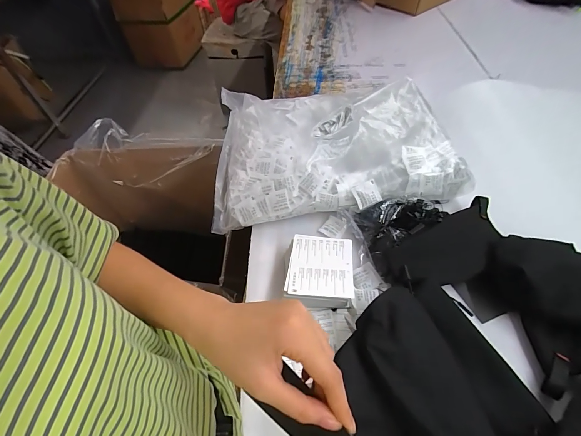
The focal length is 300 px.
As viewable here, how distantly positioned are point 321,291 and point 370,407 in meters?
0.142

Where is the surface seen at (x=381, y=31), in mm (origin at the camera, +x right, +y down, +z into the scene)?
(363, -744, 1179)

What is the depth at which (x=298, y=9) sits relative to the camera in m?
1.381

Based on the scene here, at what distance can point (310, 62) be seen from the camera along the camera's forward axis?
0.986 metres

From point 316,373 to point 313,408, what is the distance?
2.9cm

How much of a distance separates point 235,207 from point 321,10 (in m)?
1.288

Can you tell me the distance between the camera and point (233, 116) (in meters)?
0.668

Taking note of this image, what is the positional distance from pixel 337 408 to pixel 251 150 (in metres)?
0.455

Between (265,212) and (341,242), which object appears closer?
(341,242)

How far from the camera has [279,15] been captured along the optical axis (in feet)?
5.784

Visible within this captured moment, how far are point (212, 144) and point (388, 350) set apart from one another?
0.807 metres

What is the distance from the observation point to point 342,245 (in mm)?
460

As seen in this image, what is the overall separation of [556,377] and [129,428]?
0.463 meters

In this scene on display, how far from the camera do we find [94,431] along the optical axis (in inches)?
6.93

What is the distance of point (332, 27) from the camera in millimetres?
1193

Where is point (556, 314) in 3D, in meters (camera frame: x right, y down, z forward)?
(0.354, 0.128, 0.393)

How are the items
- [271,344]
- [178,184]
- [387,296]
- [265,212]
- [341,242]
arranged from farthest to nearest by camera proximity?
[178,184] > [265,212] > [341,242] > [387,296] > [271,344]

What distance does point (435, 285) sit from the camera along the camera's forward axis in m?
0.405

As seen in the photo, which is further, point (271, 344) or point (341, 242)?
point (341, 242)

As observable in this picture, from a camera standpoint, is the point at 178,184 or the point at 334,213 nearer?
the point at 334,213

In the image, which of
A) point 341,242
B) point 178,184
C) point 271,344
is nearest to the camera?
point 271,344

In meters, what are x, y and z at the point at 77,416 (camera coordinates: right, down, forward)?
(-0.122, 0.113, 0.169)

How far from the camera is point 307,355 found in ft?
0.656
